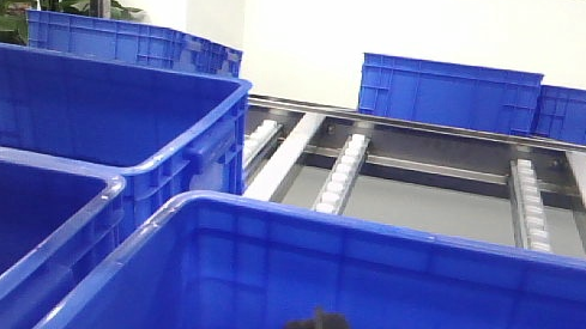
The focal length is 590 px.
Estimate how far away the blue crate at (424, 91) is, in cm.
141.1
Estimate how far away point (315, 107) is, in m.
1.193
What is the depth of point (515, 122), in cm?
143.4
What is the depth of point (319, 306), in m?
0.507
